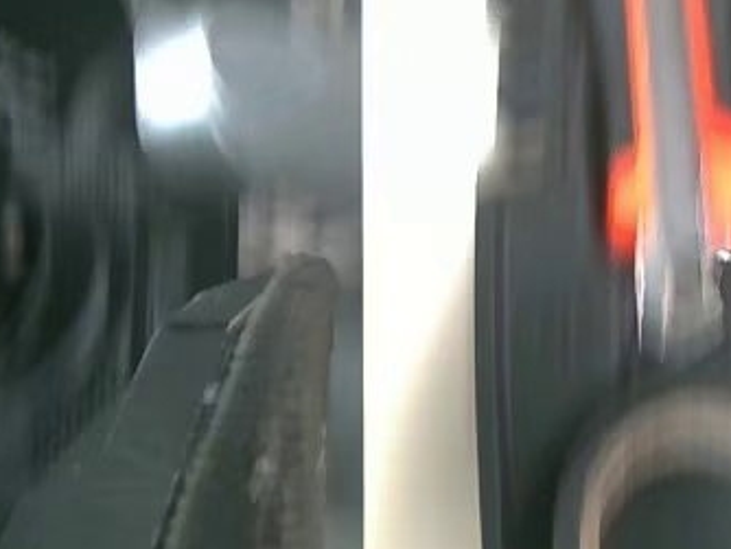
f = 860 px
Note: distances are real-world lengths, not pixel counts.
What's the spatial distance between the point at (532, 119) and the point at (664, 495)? 8 cm
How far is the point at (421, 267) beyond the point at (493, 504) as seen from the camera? 5 cm
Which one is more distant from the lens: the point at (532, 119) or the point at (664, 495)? the point at (532, 119)
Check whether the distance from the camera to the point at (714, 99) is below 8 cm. no
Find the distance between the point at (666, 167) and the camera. 17 cm
